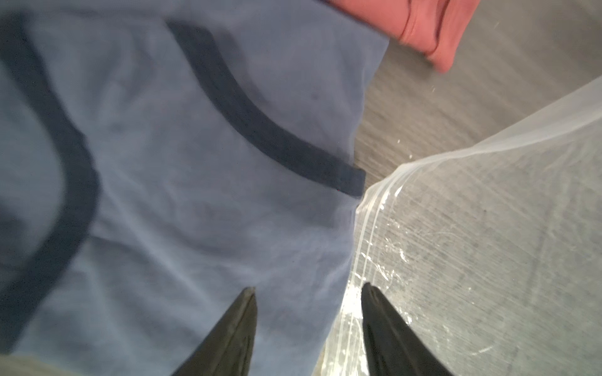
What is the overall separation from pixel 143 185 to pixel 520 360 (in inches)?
13.01

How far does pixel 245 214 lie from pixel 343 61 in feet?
0.370

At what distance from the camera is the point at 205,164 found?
0.127 m

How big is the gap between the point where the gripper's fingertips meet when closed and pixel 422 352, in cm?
4.8

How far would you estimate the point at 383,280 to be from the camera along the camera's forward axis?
16.4cm

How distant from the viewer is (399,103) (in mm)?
157

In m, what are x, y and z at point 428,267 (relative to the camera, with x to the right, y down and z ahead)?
(0.101, 0.063, 0.169)

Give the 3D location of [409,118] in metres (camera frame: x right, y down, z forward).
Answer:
(0.080, -0.046, 0.159)

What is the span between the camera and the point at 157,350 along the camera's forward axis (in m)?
0.119

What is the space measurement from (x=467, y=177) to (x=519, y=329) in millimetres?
141

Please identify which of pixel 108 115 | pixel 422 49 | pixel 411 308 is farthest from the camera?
pixel 411 308

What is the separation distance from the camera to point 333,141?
14.5 centimetres

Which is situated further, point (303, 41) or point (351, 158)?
point (351, 158)

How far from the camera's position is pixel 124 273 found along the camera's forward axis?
115 mm

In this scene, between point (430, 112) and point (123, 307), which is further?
point (430, 112)

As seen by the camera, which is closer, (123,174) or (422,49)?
(123,174)

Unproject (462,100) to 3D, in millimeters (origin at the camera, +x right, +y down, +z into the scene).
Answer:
(126, -61, 165)

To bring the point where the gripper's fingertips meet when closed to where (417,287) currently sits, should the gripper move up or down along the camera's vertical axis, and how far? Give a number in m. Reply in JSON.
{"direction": "down", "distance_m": 0.027}

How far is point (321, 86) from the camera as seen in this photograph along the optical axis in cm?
13.8

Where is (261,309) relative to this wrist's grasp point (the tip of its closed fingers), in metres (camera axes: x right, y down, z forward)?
(-0.028, 0.029, 0.046)

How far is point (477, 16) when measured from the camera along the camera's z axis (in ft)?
0.535

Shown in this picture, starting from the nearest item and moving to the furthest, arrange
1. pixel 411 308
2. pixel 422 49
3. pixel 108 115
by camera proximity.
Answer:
pixel 108 115, pixel 422 49, pixel 411 308

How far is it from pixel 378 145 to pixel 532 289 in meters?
0.190

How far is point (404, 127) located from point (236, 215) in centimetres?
13.4

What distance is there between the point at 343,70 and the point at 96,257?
178mm

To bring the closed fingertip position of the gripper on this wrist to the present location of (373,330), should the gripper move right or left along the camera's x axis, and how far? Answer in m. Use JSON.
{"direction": "right", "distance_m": 0.029}

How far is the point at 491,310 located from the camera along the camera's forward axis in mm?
181
